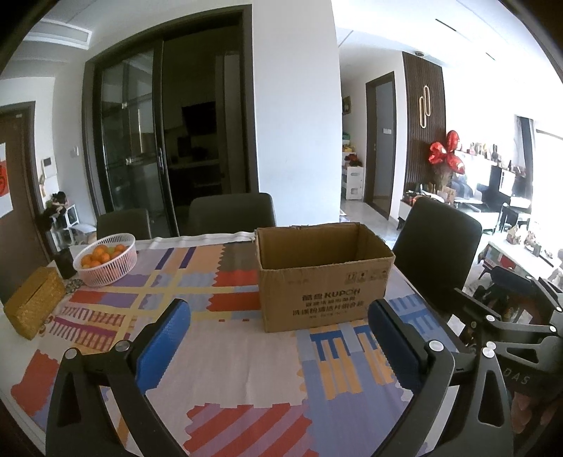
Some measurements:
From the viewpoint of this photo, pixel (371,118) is 292.3 centimeters away.
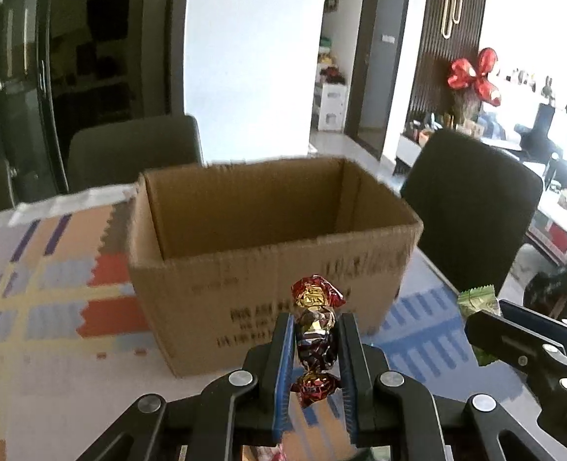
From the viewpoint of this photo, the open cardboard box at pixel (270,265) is 20.3 centimeters away.
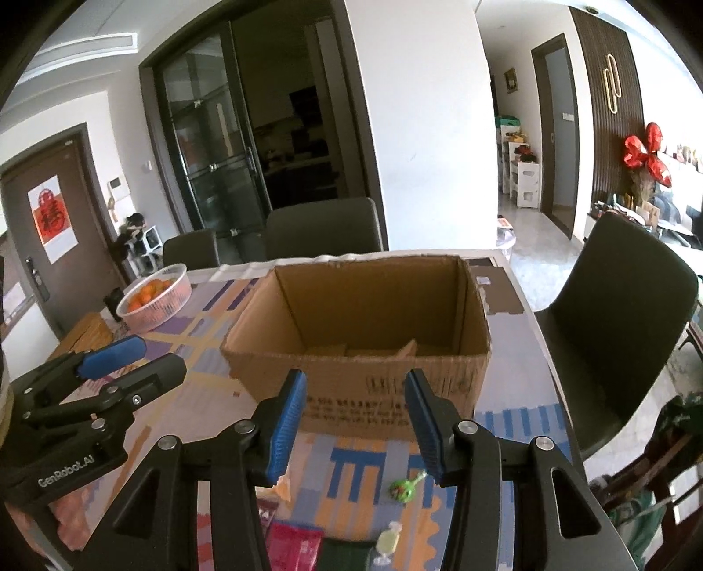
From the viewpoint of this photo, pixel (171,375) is 11.6 centimeters away.
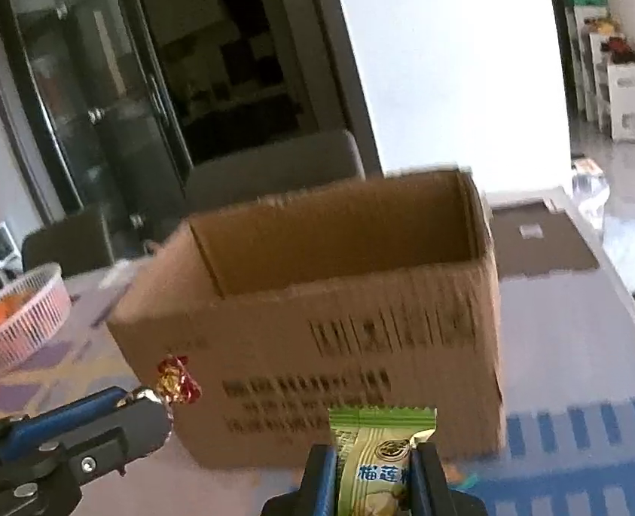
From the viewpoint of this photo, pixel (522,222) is 54.6 centimeters away.
